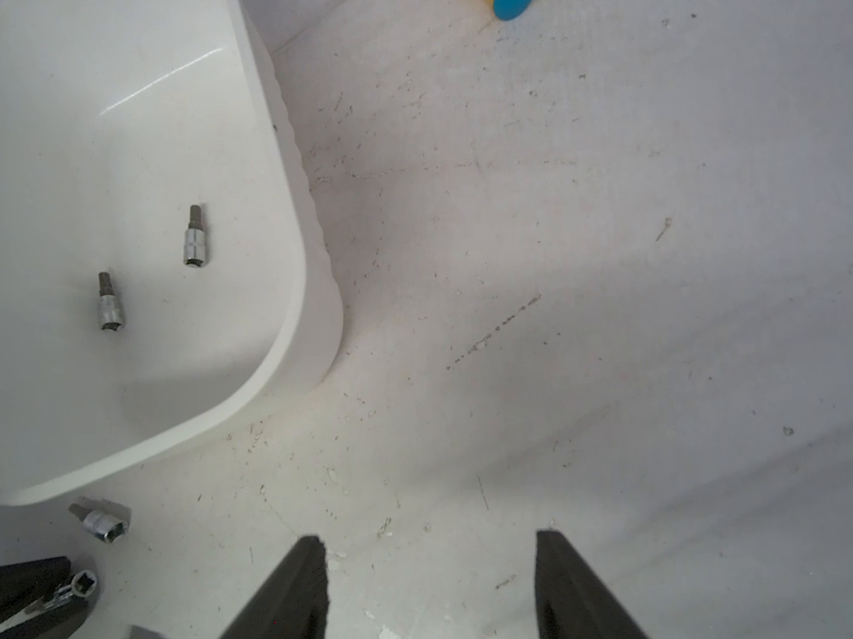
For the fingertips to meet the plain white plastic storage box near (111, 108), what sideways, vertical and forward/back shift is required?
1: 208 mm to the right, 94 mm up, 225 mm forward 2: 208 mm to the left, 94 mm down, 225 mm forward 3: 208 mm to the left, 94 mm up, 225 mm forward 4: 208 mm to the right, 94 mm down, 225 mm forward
3: 208 mm to the left, 94 mm up, 225 mm forward
